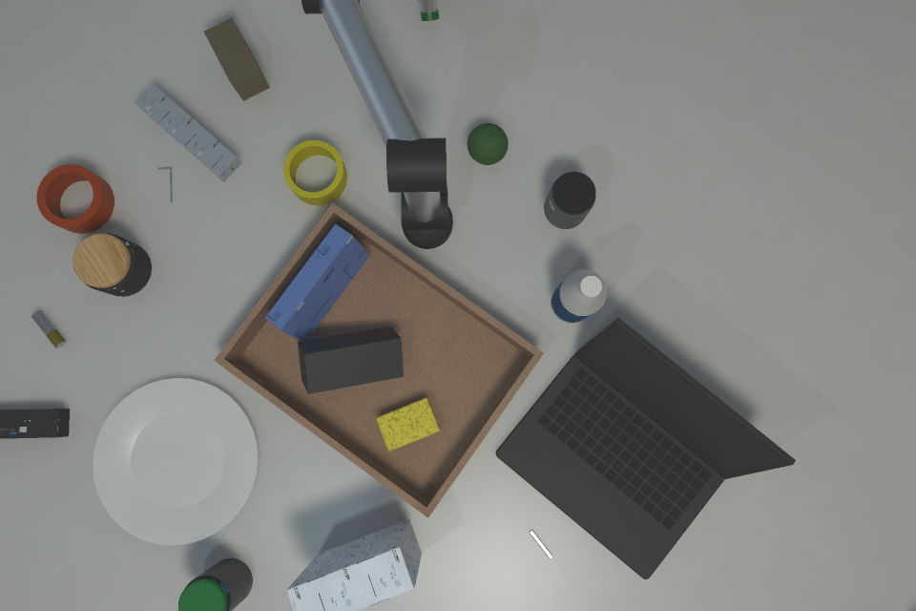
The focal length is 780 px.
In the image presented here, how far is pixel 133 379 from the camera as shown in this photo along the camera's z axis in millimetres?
1247

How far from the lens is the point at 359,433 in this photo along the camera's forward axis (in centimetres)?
123.5

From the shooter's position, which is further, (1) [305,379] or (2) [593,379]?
(2) [593,379]

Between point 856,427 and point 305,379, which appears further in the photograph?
point 856,427

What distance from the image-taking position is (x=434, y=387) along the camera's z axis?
1245mm

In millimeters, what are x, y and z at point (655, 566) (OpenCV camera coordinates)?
(307, 404, 1204)

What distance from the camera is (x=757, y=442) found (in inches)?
41.92

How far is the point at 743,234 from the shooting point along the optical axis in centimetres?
127.9

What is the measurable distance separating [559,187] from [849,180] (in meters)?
0.510

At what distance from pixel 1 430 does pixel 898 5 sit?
1623 mm

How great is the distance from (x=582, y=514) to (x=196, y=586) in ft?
1.890

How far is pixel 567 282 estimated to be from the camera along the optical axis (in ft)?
3.698

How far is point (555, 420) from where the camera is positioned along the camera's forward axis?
48.40 inches

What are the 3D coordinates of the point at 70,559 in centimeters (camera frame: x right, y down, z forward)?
(-60.5, 39.7, 121.3)

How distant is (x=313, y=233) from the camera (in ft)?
3.937

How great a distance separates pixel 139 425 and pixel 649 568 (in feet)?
2.722

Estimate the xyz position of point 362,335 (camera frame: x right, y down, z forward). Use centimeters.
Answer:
(-14.7, 4.6, 119.3)

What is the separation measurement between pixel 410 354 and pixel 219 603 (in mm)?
453

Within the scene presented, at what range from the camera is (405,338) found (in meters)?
1.254

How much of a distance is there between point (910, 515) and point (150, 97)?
4.550 ft

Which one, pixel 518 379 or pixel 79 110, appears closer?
pixel 518 379
